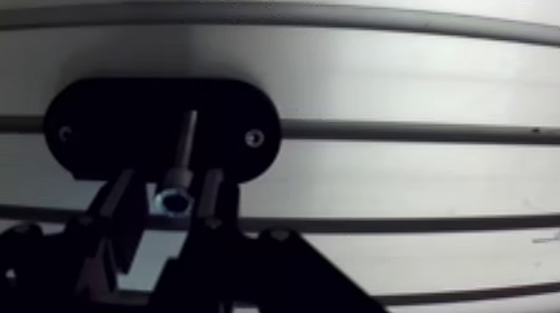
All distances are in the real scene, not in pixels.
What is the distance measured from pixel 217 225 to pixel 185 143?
5.7 centimetres

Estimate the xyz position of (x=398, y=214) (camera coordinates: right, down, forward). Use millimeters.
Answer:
(58, 29, 237)

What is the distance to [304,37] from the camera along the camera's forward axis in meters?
0.20

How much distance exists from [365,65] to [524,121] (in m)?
0.09

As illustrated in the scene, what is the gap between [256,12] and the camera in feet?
0.65

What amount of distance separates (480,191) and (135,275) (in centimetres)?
18.1

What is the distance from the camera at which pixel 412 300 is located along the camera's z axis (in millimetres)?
268

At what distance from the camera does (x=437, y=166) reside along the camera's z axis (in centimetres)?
22.7

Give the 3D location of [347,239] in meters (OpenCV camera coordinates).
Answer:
(0.033, 0.041, 0.243)

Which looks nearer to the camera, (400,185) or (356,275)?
(400,185)

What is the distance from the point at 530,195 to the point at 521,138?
0.108 ft

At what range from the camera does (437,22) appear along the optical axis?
20.2 centimetres

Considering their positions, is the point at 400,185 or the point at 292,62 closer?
the point at 292,62

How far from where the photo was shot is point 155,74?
0.20 m

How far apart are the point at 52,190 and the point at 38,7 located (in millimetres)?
89

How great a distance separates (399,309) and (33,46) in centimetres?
23.3

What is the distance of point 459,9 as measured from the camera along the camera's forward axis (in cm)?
19.4

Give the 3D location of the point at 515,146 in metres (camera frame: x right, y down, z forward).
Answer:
(0.115, -0.004, 0.224)

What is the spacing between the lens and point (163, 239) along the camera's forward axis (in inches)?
9.41

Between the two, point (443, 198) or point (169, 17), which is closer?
point (169, 17)

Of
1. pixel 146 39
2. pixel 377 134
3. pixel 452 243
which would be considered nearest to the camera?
pixel 146 39

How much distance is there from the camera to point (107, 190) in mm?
161

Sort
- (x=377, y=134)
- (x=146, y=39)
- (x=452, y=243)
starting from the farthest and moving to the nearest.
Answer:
(x=452, y=243) > (x=377, y=134) > (x=146, y=39)
